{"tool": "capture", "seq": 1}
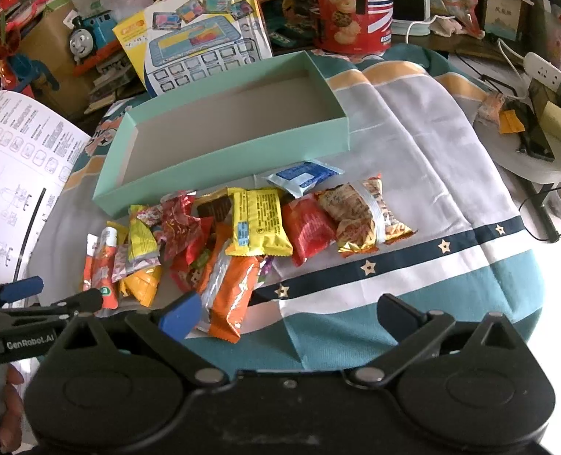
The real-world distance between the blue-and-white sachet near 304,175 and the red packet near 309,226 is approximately 7.3 cm.
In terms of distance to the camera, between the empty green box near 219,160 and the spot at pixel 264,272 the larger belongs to the empty green box near 219,160.
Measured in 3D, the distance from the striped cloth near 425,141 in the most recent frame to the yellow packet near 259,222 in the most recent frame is 26.5 cm.
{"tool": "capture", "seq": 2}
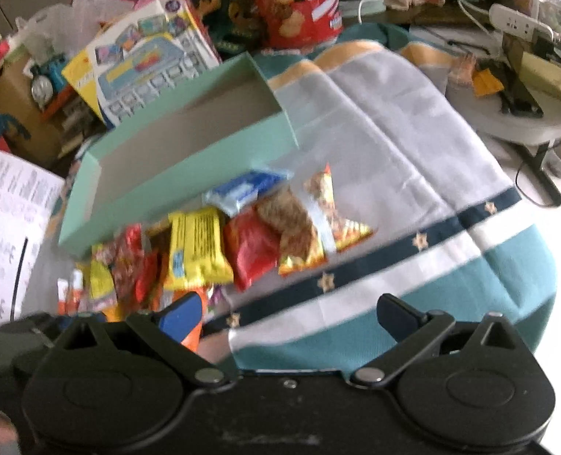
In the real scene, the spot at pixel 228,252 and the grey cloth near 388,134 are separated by 22.1 cm, point to point.
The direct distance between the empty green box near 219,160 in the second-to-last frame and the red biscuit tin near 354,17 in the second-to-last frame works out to 40.6 cm.
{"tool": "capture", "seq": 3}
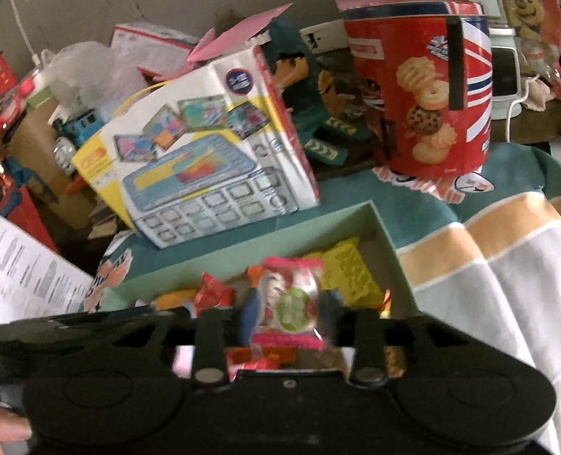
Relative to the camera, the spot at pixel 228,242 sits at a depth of 40.6 cm.
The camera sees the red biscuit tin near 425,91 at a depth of 23.2 cm.
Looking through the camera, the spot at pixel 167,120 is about 28.3 cm away.
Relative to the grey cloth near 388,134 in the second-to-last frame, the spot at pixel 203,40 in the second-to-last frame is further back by 14.0 cm.
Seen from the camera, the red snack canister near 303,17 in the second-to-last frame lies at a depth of 40.1 cm.
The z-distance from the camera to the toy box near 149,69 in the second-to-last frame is 45.0 cm.
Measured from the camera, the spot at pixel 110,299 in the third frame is 33.9 cm away.
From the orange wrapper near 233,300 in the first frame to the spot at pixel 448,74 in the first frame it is 58.0 cm.
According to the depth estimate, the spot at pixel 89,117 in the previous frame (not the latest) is 61.1 cm from the camera.
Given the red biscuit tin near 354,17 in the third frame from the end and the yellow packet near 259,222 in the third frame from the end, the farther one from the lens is the red biscuit tin.
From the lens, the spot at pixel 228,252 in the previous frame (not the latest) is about 23.6 cm away.
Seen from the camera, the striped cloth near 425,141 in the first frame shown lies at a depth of 33.8 cm.
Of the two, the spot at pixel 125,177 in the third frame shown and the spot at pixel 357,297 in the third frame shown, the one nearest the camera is the spot at pixel 357,297 in the third frame shown.
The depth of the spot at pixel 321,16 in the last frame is 56.8 cm.
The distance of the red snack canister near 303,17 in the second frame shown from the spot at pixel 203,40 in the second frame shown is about 19.8 cm.
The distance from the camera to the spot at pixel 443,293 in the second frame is 18.5 cm.
